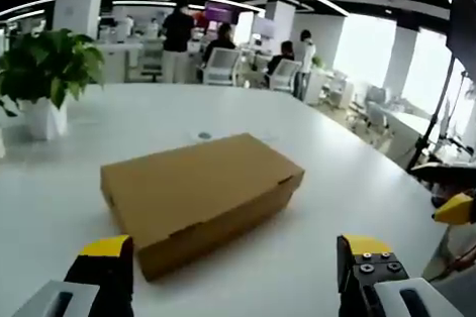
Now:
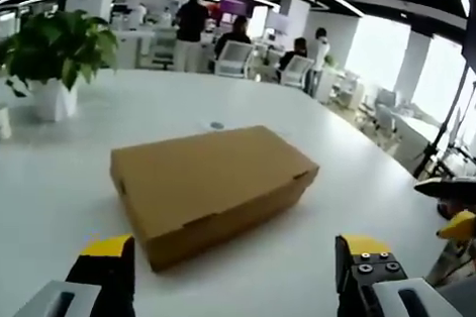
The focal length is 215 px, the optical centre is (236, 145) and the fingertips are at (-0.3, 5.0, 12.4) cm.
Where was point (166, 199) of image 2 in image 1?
[153, 210]
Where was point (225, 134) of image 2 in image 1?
[212, 144]
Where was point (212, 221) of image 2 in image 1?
[197, 230]
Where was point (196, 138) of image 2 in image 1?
[184, 150]
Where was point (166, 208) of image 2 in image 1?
[153, 219]
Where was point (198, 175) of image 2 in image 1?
[184, 185]
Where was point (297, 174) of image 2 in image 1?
[282, 179]
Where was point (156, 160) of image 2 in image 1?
[143, 173]
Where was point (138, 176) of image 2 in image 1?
[127, 189]
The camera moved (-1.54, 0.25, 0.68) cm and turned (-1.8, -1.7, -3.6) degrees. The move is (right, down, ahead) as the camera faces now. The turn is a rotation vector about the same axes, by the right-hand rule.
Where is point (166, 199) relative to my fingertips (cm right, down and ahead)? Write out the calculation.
In image 1: (153, 210)
Lens distortion: small
With the camera's turn undone = (153, 210) rotated by (1.8, 1.7, 3.6) degrees = (157, 197)
Disparity in x = 157 - 166 = -9 px, too small to triangulate
Estimated depth ≈ 22.3 cm
Right of the camera ≈ -7.8 cm
Down from the camera ≈ 5.9 cm
From the fingertips = (right, down, depth) - fingertips = (-7.8, 5.9, 22.3) - (-0.3, 5.0, 12.4) = (-7.5, 0.9, 9.9) cm
Between the fingers? no
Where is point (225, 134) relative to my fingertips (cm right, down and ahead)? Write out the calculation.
In image 1: (212, 144)
Lens distortion: small
With the camera's turn undone = (212, 144) rotated by (1.8, 1.7, 3.6) degrees = (219, 136)
Disparity in x = 219 - 225 = -6 px, too small to triangulate
Estimated depth ≈ 37.4 cm
Right of the camera = (x - centre x) * depth / focal length = (225 - 236) * 37.4 / 215 = -1.9 cm
Down from the camera = (y - centre y) * depth / focal length = (134 - 145) * 37.4 / 215 = -1.9 cm
From the fingertips = (right, down, depth) - fingertips = (-1.9, -1.9, 37.4) - (-0.3, 5.0, 12.4) = (-1.6, -6.9, 25.0) cm
Between the fingers? no
